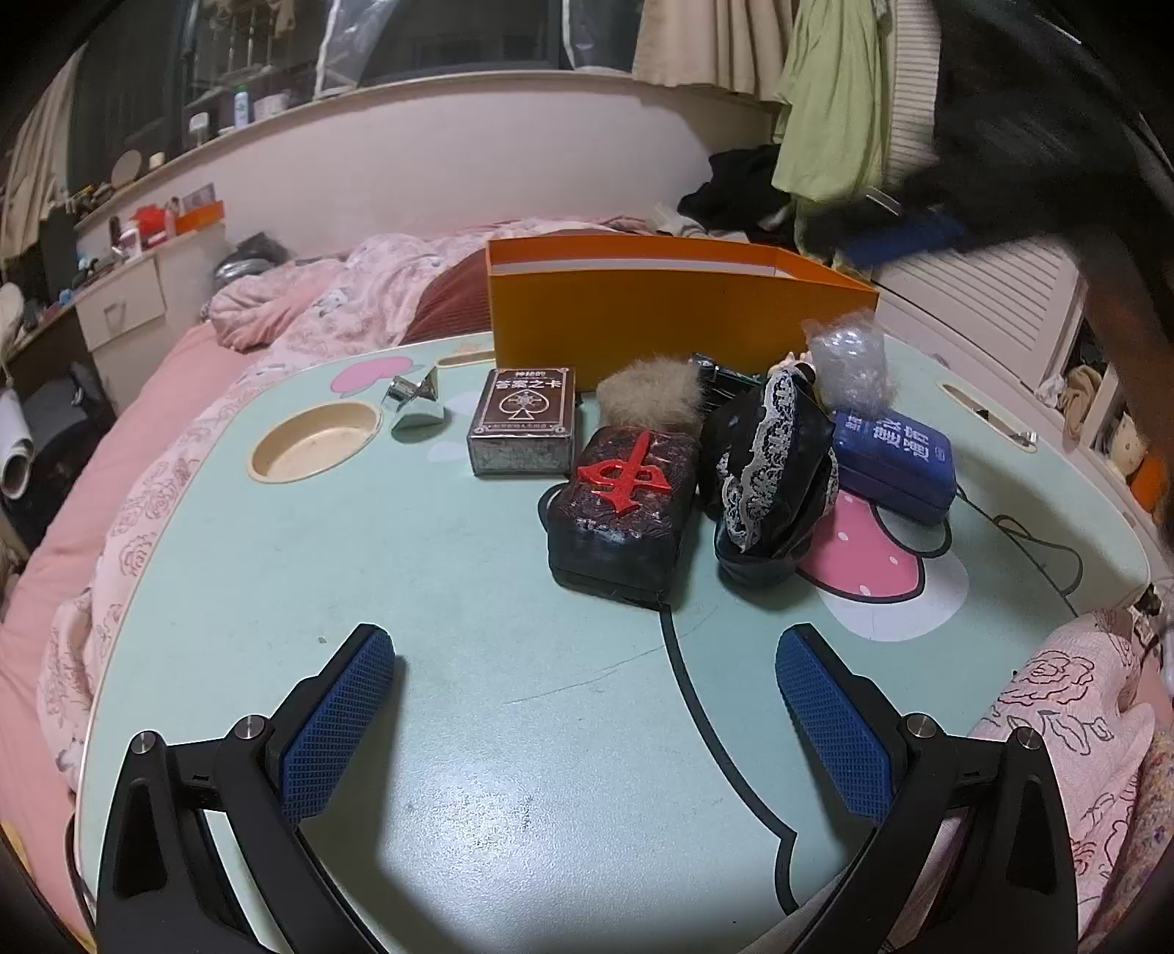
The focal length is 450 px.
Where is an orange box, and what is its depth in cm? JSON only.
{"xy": [585, 303], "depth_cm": 19.7}
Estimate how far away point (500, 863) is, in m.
0.072
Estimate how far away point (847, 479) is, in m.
0.165
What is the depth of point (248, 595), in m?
0.124
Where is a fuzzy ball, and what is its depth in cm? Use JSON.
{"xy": [658, 395], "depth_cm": 17.0}
